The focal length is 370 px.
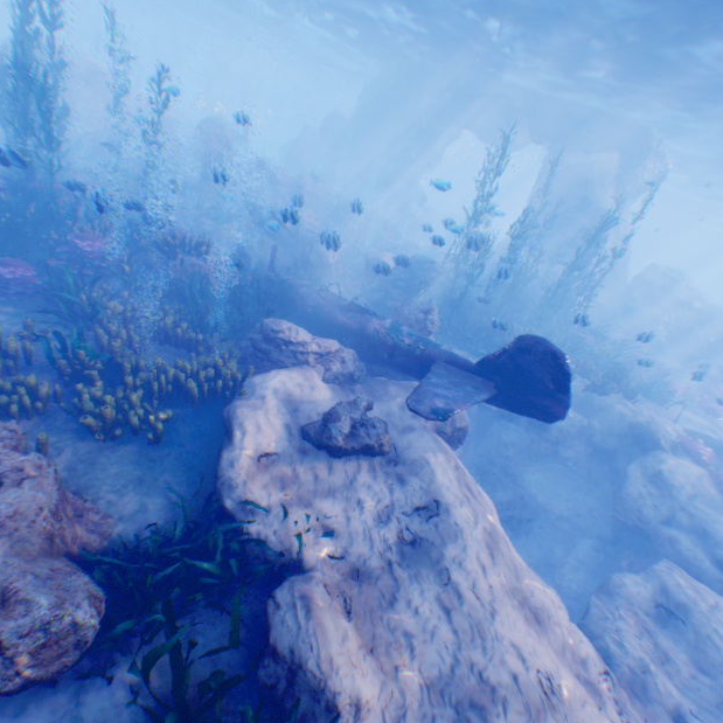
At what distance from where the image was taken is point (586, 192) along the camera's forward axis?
23.4 m

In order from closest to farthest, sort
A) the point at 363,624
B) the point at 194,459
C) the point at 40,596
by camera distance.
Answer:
the point at 40,596 → the point at 363,624 → the point at 194,459

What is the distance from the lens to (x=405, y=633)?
4878 millimetres

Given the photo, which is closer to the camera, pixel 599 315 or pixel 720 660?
pixel 720 660

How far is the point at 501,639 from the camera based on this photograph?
16.1ft

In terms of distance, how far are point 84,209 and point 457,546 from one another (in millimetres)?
15669

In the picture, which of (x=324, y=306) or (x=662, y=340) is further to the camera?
(x=662, y=340)

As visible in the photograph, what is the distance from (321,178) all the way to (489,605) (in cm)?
3644

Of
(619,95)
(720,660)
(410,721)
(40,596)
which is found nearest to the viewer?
(40,596)

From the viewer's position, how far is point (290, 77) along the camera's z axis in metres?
65.5

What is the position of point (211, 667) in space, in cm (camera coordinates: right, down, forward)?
(-167, 341, 417)

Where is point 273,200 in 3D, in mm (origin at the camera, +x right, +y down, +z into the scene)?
(-5565, -10216, 23716)

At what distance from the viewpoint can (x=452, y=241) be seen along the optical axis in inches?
1727

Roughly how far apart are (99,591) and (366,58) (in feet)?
137

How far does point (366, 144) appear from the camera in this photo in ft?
115

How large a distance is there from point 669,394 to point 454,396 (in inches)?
708

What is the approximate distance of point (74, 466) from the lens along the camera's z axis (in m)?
6.03

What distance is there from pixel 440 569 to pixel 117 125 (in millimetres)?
20589

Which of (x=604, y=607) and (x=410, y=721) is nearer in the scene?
(x=410, y=721)

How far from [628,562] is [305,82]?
77.6 m

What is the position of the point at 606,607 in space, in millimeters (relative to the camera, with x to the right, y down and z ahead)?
(5499, 5532, 8381)

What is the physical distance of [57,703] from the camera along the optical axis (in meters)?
3.62

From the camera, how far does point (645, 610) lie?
8.54 meters
